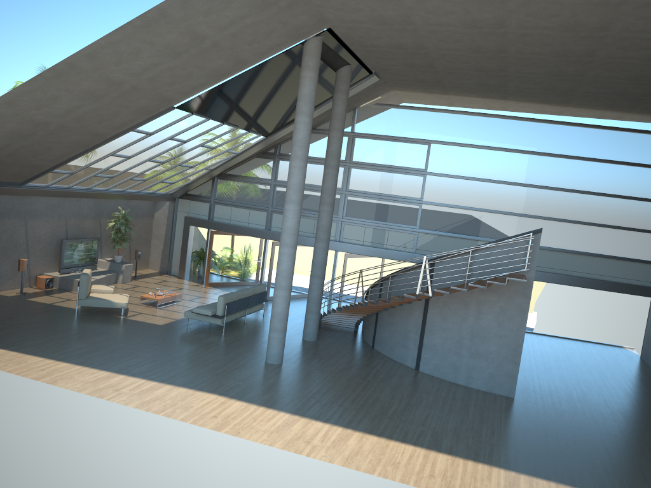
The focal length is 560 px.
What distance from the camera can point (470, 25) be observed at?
1021 cm

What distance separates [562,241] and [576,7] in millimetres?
9422

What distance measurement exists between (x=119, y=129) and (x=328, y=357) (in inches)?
278

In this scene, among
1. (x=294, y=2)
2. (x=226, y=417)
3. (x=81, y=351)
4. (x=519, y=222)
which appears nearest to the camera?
(x=226, y=417)

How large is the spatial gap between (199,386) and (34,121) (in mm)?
6021

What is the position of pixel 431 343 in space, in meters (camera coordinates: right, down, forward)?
(2.41, 2.25, 12.75)

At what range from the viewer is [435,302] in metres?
12.7

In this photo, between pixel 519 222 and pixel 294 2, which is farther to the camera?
pixel 519 222

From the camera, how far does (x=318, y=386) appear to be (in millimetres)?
11102

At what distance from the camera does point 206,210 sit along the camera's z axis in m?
20.2

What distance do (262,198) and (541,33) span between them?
36.1 feet

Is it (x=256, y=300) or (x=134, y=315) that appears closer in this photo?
(x=134, y=315)

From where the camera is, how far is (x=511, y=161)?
55.2ft

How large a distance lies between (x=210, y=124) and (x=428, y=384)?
8316 mm

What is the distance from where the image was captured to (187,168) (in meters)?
17.7

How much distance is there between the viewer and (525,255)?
11.7 metres

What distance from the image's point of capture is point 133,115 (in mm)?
12296

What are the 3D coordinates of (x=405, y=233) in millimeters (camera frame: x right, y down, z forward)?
(2485, -327, 17556)

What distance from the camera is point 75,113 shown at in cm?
1118

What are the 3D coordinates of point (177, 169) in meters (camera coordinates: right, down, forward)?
(-4.58, -2.29, 17.45)

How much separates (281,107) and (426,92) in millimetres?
4640

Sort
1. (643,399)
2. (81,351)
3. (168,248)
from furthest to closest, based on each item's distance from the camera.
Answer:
(168,248), (643,399), (81,351)

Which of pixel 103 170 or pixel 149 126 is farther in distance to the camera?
pixel 103 170
